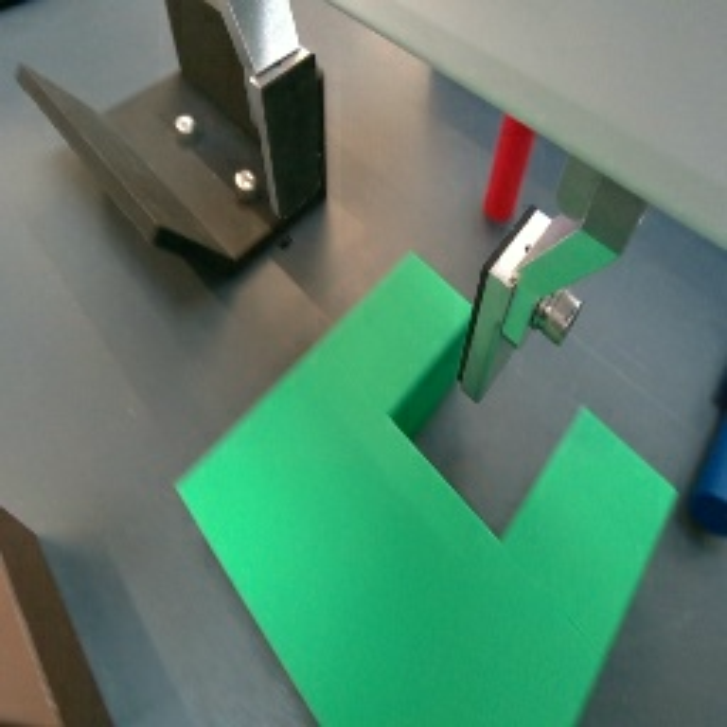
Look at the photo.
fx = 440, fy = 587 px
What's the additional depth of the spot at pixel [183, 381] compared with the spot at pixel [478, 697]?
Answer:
about 7.2 cm
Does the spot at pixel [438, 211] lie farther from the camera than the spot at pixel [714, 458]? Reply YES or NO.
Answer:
YES
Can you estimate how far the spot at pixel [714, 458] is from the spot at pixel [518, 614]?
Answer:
about 9.2 cm
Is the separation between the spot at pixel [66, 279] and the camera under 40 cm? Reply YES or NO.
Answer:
YES
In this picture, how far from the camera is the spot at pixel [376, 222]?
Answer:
about 21.4 cm
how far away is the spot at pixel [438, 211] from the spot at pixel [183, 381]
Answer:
about 13.3 cm
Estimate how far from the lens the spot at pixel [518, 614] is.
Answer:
about 10.8 cm
